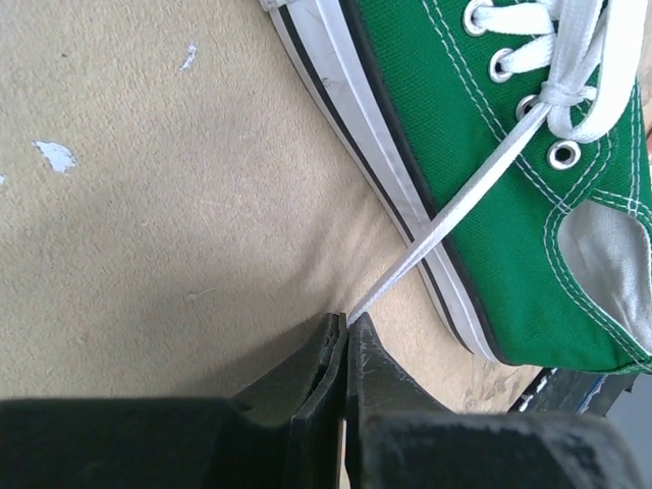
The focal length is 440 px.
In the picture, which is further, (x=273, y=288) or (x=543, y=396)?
(x=543, y=396)

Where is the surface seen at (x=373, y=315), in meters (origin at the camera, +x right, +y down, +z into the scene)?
(0.018, 0.027, 0.165)

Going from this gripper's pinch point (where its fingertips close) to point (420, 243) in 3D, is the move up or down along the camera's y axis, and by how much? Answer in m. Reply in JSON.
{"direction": "up", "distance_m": 0.027}

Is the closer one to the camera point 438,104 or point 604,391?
point 438,104

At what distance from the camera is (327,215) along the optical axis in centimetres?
14.2

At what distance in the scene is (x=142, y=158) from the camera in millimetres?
108

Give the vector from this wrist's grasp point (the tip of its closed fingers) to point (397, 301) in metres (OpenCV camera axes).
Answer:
(0.021, -0.004, 0.022)

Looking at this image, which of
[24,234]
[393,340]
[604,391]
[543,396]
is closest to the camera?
[24,234]

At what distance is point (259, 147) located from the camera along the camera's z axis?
0.403 feet

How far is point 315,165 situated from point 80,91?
2.41 inches

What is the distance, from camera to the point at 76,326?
0.360ft

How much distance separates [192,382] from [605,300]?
0.144m

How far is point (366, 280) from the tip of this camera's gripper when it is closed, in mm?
18

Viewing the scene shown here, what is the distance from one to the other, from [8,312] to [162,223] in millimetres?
37

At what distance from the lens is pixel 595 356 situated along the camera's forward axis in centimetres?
16.0

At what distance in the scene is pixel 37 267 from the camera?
102 millimetres

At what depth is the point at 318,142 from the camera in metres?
0.133

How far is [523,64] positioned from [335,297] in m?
0.092

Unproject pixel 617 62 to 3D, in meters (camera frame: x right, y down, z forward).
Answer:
(0.074, -0.046, 0.103)

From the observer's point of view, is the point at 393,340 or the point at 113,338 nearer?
the point at 113,338

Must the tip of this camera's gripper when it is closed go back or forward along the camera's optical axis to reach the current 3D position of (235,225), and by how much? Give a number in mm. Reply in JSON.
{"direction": "back", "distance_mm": 22}

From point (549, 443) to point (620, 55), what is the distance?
0.112 meters

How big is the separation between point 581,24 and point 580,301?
9.4cm

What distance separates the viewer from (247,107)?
0.118 metres

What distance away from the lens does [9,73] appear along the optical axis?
9.2 cm

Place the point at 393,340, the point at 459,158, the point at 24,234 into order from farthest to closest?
1. the point at 393,340
2. the point at 459,158
3. the point at 24,234

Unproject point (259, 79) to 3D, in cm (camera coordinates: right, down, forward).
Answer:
(-1.7, -4.3, 11.8)
